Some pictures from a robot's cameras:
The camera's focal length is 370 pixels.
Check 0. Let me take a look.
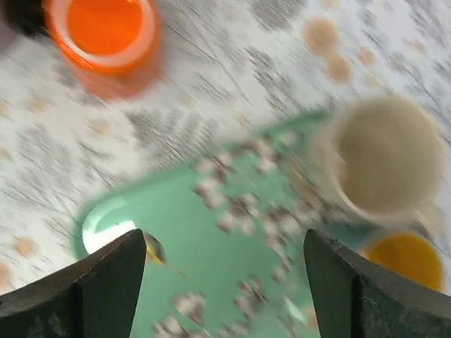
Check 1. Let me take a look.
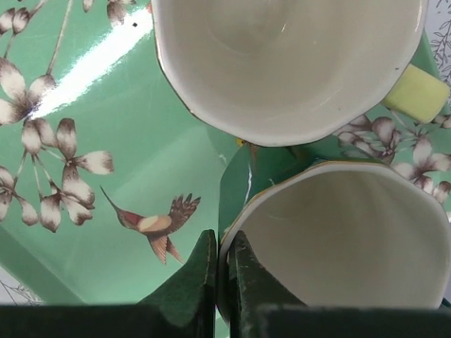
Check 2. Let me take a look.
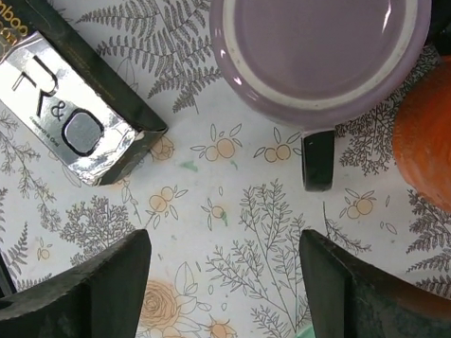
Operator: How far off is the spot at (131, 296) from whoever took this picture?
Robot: 0.12 m
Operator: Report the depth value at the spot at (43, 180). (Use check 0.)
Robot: 0.35 m
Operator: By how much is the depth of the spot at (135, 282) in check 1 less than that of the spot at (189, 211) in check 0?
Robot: 0.09 m
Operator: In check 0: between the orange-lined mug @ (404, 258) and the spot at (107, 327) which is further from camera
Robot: The orange-lined mug @ (404, 258)
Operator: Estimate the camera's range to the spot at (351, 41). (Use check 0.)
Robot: 0.42 m
